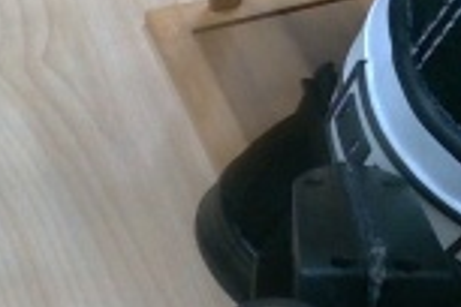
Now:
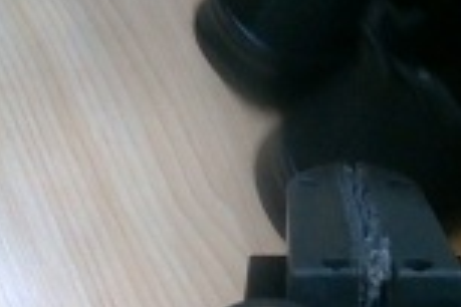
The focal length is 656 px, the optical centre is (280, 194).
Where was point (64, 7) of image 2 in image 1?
[54, 199]
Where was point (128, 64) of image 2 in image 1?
[122, 265]
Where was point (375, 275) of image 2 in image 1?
on the gripper
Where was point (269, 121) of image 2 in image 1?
out of view
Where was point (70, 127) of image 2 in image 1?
out of view
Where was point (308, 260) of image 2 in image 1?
on the gripper
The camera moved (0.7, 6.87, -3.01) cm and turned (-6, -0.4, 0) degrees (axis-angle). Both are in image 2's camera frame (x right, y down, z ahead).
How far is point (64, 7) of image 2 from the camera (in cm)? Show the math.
In image 1: (54, 199)
Lens distortion: small
Corrected for the turn = (54, 199) rotated by (6, 0.4, 0) degrees = (58, 130)
Parallax in y = 130 − 7 = 123 px
Pixels from centre = 130 − 194 = -64 px
Depth = (focal length × move down − pixels from centre × move ahead) ÷ parallax = (656 × 6.87 − (-64) × (-3.01)) ÷ 123 = (4506.72 − 192.64) ÷ 123 = 4314.08 ÷ 123 = 35.1 cm
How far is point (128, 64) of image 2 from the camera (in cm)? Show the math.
In image 1: (122, 265)
Lens distortion: small
Corrected for the turn = (122, 265) rotated by (6, 0.4, 0) degrees = (128, 196)
Parallax in y = 196 − 64 = 132 px
Pixels from centre = 196 − 194 = 2 px
Depth = (focal length × move down − pixels from centre × move ahead) ÷ parallax = (656 × 6.87 − 2 × (-3.01)) ÷ 132 = (4506.72 − (-6.02)) ÷ 132 = 4512.74 ÷ 132 = 34.2 cm
